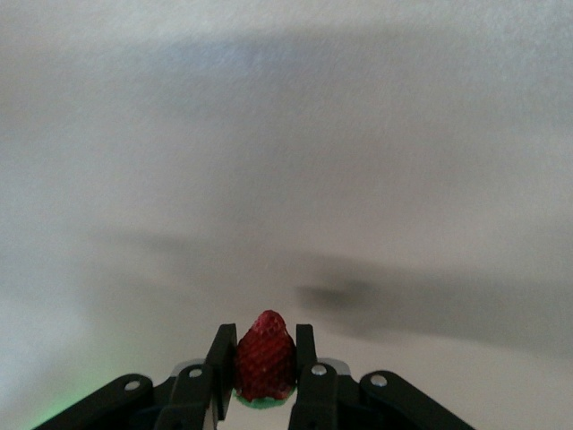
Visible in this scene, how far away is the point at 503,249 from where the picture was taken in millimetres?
143

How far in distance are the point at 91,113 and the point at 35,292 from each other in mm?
171

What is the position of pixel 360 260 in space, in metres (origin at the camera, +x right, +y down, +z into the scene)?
(0.035, 0.021, 0.167)

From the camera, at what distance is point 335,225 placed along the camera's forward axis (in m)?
0.16

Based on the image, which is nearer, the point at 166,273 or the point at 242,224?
the point at 242,224

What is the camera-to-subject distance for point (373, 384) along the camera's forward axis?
0.11 meters

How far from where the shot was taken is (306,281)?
18.2 cm

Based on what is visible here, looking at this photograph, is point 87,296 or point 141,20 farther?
point 87,296

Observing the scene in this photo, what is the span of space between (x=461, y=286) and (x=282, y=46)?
0.425 feet

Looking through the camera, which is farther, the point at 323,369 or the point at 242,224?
the point at 242,224

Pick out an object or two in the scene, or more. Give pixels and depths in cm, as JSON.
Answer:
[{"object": "red strawberry", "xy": [265, 363], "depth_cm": 13.6}]

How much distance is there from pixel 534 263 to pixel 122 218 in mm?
210

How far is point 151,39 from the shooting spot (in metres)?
0.15

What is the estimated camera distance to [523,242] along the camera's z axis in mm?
140

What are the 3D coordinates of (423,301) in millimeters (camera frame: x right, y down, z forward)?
(65, 41, 166)

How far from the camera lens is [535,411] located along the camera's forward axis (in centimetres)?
17.2

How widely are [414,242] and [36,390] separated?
1.306 feet

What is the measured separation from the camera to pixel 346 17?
0.13 m
